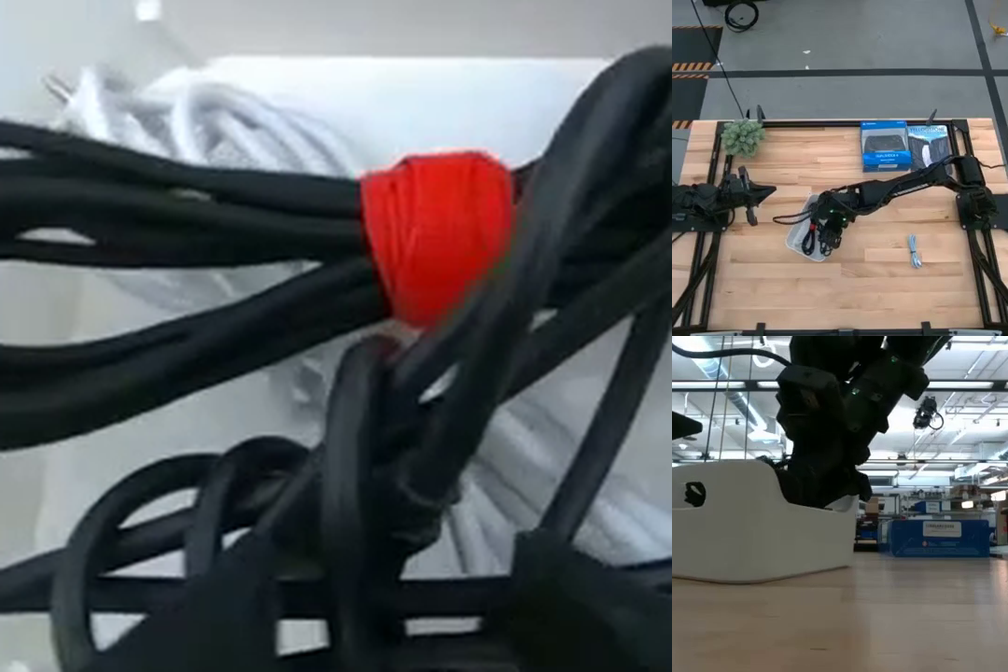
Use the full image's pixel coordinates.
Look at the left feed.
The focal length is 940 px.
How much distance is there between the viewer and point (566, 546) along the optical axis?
0.099m

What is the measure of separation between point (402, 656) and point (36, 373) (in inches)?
2.87

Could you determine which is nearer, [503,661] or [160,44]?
[503,661]

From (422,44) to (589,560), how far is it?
0.388ft

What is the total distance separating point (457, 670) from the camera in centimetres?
11.1

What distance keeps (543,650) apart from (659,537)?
0.058 m

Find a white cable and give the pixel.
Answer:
[160,119]

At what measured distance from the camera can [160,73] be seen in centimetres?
19.8

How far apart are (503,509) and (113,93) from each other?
4.31 inches

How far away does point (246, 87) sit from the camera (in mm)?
192

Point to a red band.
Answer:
[434, 214]

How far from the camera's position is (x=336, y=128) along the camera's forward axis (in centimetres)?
18.3

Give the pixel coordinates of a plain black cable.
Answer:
(370, 500)

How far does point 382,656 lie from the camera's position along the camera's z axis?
0.108 meters

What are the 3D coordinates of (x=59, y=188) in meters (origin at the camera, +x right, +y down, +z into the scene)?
(-0.042, -0.022, 0.142)

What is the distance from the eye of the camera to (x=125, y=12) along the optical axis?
0.195 metres

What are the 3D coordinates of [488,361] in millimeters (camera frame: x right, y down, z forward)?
(16, 3, 101)

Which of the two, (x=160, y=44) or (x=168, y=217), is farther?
(x=160, y=44)

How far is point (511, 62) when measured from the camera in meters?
0.175
